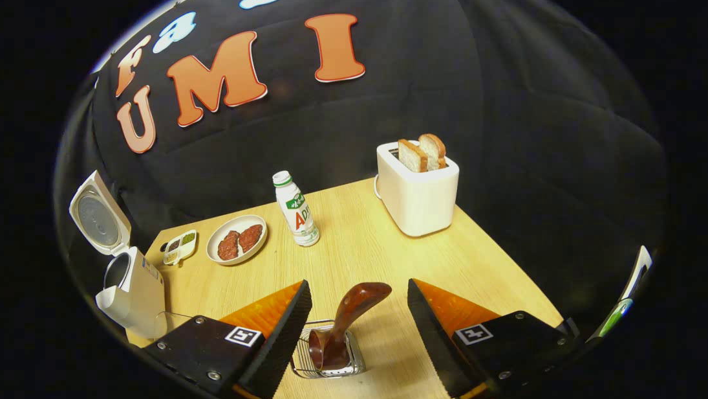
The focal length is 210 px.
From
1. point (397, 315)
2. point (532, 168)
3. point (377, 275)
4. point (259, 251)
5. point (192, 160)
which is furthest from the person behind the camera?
point (192, 160)

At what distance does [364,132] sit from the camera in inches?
26.81

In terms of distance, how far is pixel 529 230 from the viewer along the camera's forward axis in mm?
617

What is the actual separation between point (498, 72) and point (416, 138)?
480mm

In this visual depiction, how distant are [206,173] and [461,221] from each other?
873mm

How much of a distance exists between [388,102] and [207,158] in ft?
2.27

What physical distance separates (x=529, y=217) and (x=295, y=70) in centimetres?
104.1

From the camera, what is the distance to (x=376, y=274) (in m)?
0.38

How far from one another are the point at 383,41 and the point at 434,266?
747 mm

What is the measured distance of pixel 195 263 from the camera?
466mm

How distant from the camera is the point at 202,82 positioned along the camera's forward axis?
1.471 feet

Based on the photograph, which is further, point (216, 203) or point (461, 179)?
point (461, 179)

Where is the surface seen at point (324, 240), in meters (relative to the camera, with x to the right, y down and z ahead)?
(-0.072, 0.113, 0.491)

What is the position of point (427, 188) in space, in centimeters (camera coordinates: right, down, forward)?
(13.0, -2.2, 35.2)

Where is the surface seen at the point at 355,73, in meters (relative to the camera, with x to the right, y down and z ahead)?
(0.002, -0.454, 0.552)

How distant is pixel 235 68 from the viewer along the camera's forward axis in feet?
1.50

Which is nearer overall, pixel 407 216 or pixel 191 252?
pixel 407 216

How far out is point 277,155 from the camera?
2.219 ft

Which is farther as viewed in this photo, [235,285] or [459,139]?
[459,139]

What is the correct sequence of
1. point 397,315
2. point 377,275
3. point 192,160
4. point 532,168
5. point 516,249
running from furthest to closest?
point 516,249
point 192,160
point 532,168
point 377,275
point 397,315

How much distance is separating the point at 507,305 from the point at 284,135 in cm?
77.7

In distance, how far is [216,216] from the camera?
2.558 ft

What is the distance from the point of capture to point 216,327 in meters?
0.06
